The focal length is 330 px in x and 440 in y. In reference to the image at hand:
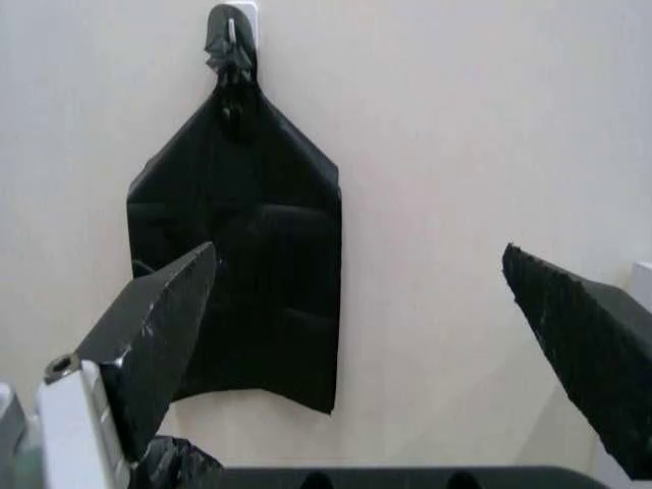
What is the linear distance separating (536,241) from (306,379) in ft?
1.21

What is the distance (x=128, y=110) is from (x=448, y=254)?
50.4cm

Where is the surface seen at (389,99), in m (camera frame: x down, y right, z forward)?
(-0.150, 0.096, 0.457)

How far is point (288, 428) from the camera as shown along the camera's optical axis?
566mm

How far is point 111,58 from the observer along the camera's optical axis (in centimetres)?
48.7

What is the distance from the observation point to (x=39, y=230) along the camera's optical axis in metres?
0.55

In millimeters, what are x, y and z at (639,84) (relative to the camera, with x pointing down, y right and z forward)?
(-154, 411, 420)

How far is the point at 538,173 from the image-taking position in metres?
0.45

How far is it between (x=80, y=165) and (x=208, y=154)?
23.1 cm

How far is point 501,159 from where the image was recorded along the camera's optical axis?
0.46 m

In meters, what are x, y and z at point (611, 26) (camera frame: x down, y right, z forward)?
(-0.205, 0.368, 0.413)

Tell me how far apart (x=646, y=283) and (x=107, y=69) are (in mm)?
790

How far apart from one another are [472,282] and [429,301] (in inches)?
2.56

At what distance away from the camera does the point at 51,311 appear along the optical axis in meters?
0.57

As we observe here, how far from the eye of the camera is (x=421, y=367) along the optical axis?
1.705 feet

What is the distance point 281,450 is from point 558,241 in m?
0.50

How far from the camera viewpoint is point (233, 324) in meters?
0.51

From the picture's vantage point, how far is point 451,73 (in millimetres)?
442
